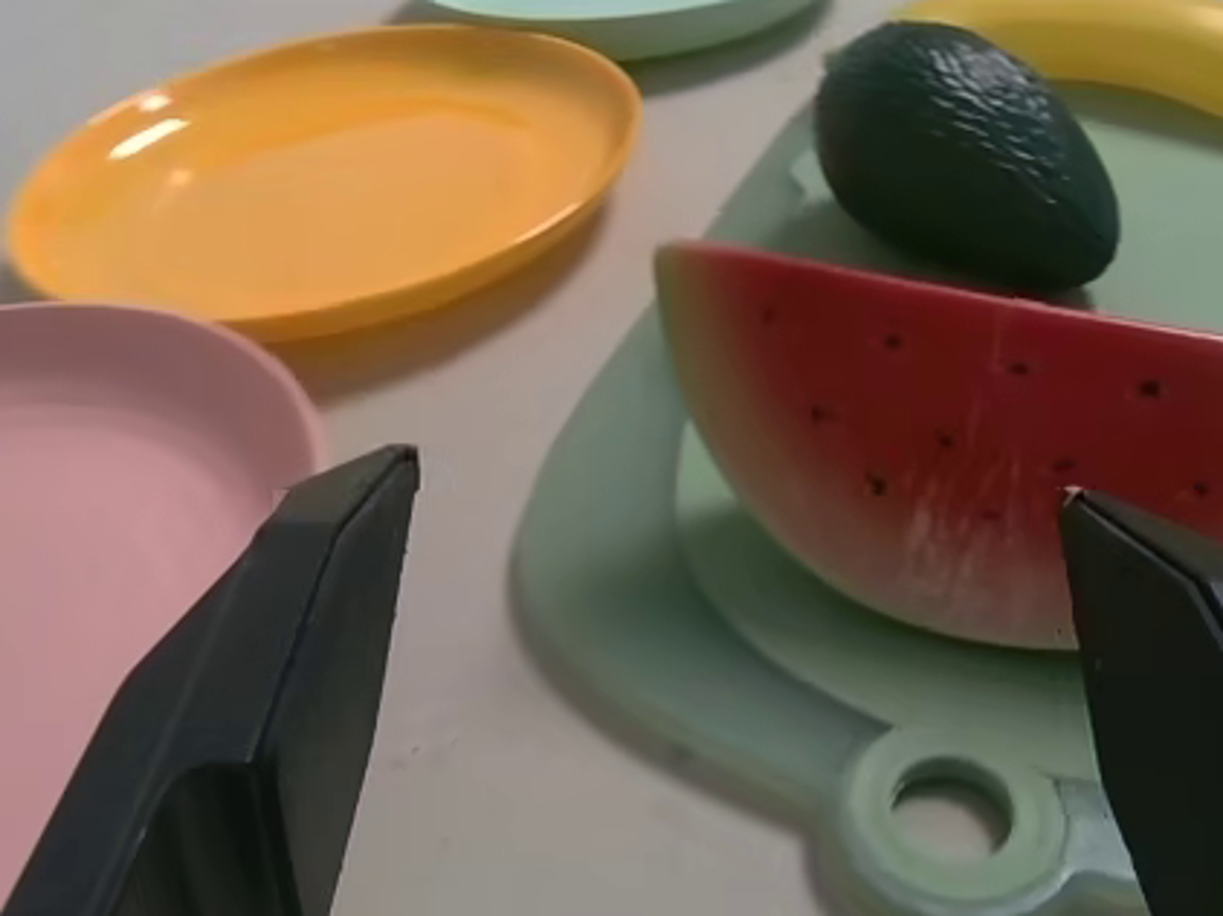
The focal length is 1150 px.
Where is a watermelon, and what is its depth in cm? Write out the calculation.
Position in the image: (1050, 430)
Edges: (1017, 643), (1076, 309)
Size in pixels = √((1076 - 1017)² + (643 - 309)²) = 339 px
True size ≈ 5.9 cm
Depth = focal length × true size / size in pixels = 1150 × 5.9 / 339 = 20.0 cm
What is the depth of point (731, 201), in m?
0.362
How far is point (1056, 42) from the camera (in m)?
0.384
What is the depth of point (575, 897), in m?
0.190
